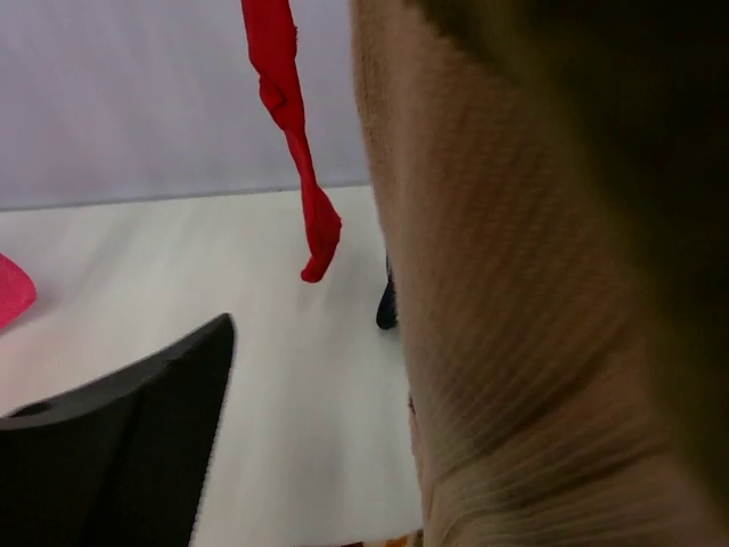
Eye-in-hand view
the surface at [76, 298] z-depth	39.6cm
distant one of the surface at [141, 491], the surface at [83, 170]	The surface at [83, 170]
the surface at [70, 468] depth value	6.6cm
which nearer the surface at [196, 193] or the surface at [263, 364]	The surface at [263, 364]
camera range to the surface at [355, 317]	33.9cm
